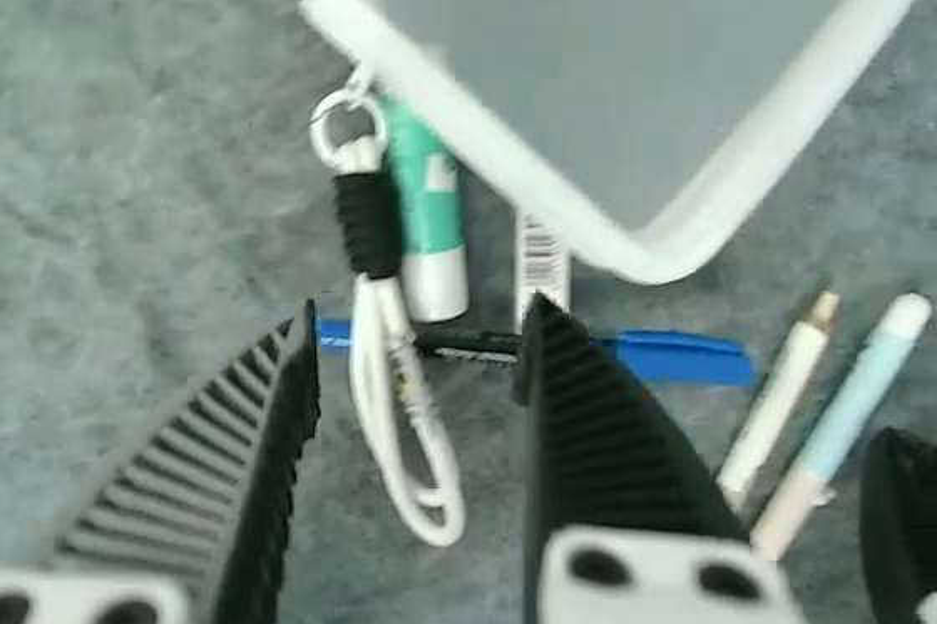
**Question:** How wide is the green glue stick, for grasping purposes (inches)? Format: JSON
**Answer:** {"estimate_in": 0.7}

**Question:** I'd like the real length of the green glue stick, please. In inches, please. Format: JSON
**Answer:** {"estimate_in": 2.4}

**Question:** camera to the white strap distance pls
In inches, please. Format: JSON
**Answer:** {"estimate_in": 8.6}

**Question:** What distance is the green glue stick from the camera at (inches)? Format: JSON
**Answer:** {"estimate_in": 8.9}

